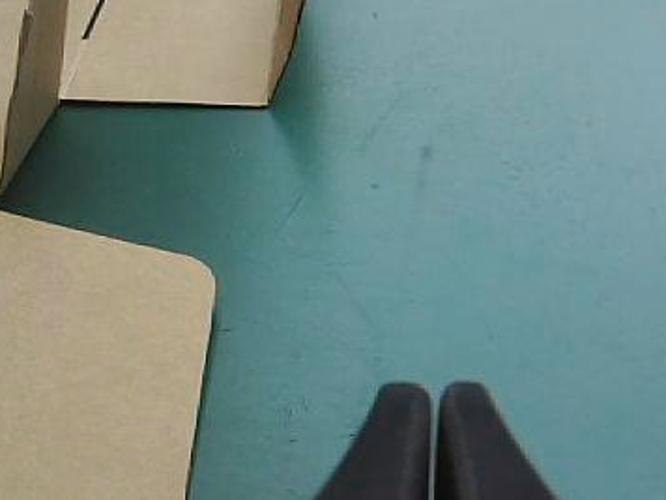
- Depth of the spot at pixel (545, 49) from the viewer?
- The depth is 20.6 in.
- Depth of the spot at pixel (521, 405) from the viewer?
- The depth is 13.0 in.
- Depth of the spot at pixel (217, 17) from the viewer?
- The depth is 21.5 in.
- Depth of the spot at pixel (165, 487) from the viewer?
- The depth is 12.1 in.
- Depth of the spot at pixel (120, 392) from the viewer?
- The depth is 13.3 in.
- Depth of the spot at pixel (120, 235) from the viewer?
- The depth is 15.9 in.
